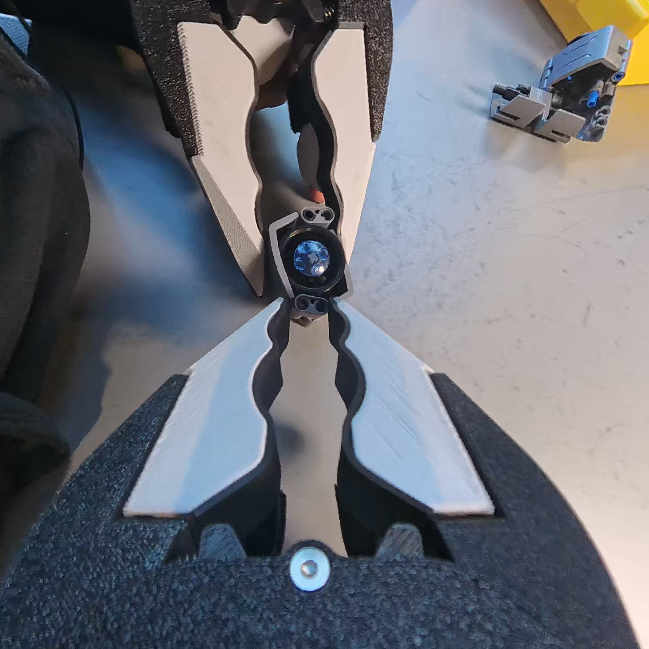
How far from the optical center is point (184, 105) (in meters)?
0.130

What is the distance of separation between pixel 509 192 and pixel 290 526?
235mm

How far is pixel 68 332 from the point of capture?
161 mm

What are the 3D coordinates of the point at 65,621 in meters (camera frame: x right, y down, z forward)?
(-0.036, 0.041, 0.047)

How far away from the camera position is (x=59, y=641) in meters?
0.042

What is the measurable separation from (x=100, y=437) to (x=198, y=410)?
9.7 centimetres

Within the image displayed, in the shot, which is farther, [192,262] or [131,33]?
[131,33]

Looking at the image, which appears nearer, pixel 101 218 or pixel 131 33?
pixel 101 218

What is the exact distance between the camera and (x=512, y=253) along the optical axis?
22.0 centimetres

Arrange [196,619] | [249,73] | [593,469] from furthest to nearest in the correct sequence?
1. [593,469]
2. [249,73]
3. [196,619]

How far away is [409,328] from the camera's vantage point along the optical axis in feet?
0.623

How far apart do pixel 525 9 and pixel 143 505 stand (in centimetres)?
44.8

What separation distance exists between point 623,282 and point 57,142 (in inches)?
12.16

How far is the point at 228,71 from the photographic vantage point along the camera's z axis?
0.435 feet

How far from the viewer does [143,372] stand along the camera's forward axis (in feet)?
0.523

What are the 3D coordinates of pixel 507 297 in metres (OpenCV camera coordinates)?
(0.104, -0.014, 0.208)

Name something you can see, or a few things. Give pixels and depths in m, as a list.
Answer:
- pale table (533, 326): 0.203 m
- grey brick assembly (561, 96): 0.261 m

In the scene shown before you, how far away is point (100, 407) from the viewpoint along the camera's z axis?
0.151 meters
